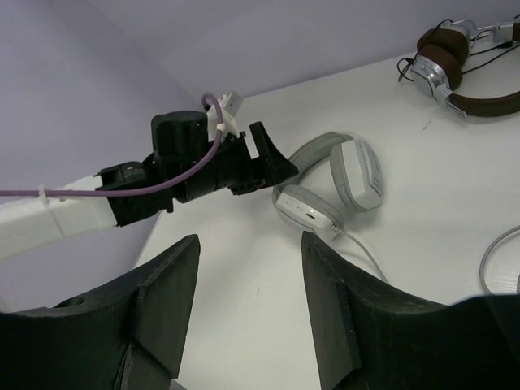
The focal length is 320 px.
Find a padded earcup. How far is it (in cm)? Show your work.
Position in the image: (302, 194)
Edges: (288, 185), (343, 221)
Apparent size = √((343 - 288)² + (221 - 185)²) = 66 px
Actual size ≈ 9.9 cm
Distance = focal length · actual size / apparent size = 320 · 9.9 / 66 = 48.0 cm
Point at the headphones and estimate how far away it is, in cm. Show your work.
Position in the image: (354, 162)
Edges: (282, 219), (373, 151)
Apparent size = √((373 - 282)² + (219 - 151)²) = 114 px
Actual size ≈ 16.6 cm
Distance = focal length · actual size / apparent size = 320 · 16.6 / 114 = 46.6 cm
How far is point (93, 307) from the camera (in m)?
0.07
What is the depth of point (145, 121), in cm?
91.1
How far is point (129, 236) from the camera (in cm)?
88.4
